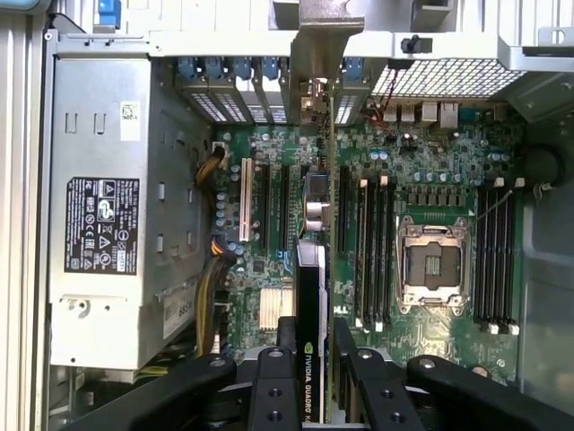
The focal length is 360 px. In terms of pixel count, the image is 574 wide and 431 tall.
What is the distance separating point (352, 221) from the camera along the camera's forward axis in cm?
37.2

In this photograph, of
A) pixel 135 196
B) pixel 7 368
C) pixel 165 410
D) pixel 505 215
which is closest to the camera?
pixel 165 410

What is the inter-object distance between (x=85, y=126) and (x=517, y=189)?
39.4 centimetres

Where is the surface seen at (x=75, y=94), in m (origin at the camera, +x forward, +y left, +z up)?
(0.236, 0.143, 0.084)

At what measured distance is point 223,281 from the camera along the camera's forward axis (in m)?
0.379

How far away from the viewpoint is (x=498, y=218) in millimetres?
363

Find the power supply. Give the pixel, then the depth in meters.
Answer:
[107,216], 0.236 meters

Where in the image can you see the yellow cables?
[204, 296]

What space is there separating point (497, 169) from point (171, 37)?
1.080 feet

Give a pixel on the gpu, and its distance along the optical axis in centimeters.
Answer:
(311,296), 13.3 centimeters

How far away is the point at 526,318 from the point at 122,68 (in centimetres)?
42.3

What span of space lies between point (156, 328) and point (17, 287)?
0.243 m

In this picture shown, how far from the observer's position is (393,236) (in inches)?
14.50

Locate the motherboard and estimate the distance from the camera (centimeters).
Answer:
[421,171], 36.7 centimeters

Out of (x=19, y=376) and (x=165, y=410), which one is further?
(x=19, y=376)

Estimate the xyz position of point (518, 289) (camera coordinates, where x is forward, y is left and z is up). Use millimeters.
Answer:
(361, -238, -72)

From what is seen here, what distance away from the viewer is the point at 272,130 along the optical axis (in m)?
0.374

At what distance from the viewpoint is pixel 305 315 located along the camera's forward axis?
133 millimetres

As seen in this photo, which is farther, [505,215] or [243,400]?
[505,215]

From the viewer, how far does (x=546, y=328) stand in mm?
326

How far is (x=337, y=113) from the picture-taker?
327mm
